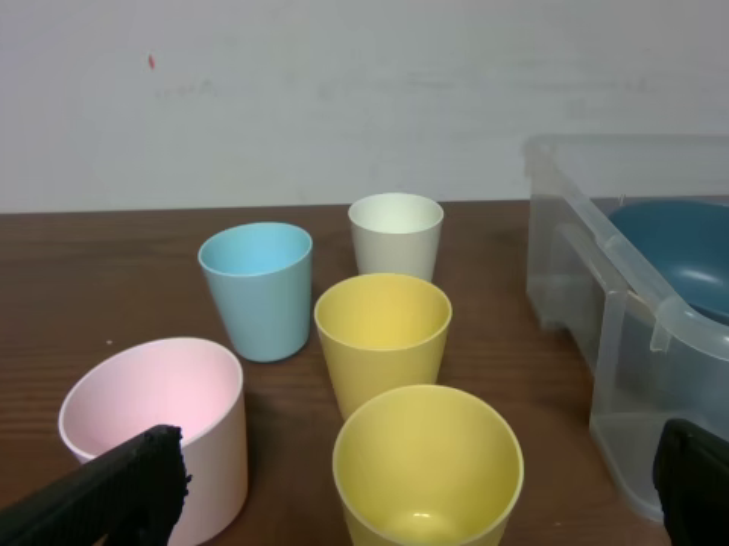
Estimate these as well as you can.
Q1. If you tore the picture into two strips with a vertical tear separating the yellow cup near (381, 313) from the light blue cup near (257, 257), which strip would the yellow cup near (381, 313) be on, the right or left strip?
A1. right

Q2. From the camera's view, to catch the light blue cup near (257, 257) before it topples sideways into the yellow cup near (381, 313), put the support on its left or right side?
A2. right

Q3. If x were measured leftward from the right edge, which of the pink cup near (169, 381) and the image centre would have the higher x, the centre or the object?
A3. the object

